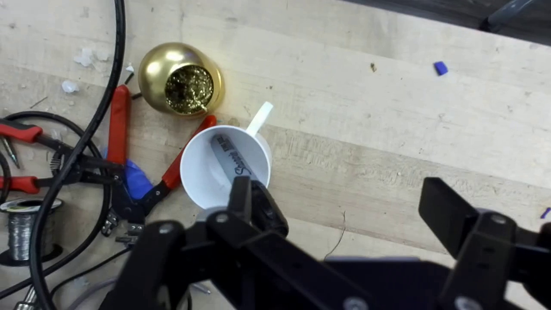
Question: Is a gold pot visible?
Answer: Yep

Question: Find a small blue scrap and give the pixel.
Answer: column 440, row 68

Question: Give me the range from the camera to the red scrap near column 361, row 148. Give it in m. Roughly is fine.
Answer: Not found

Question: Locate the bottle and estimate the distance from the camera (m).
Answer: Can't see any bottle

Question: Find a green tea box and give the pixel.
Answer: No green tea box in this image

Question: How far back from the lens is the bench near column 344, row 95? Give it in m. Roughly is fine.
Answer: 0.32 meters

